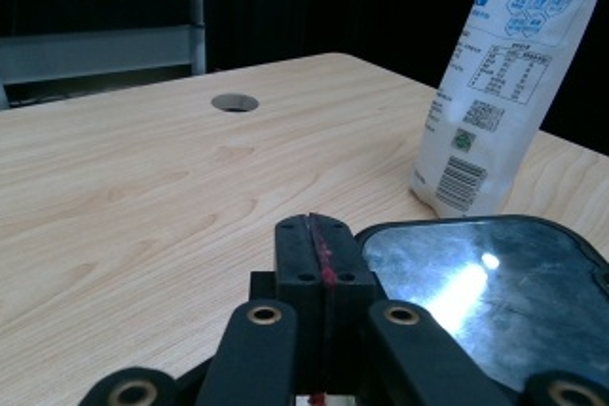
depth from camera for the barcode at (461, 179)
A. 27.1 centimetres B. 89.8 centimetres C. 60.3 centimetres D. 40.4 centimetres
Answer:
A
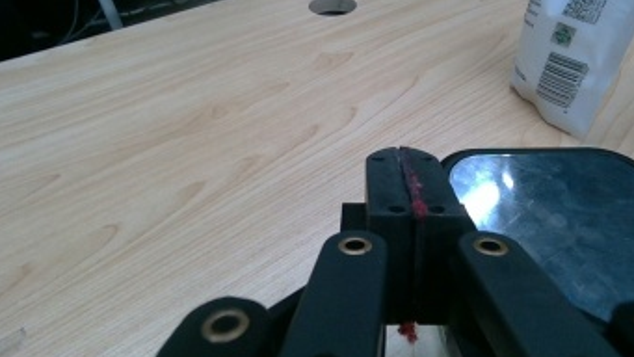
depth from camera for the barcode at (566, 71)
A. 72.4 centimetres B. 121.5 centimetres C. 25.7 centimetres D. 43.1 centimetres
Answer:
C
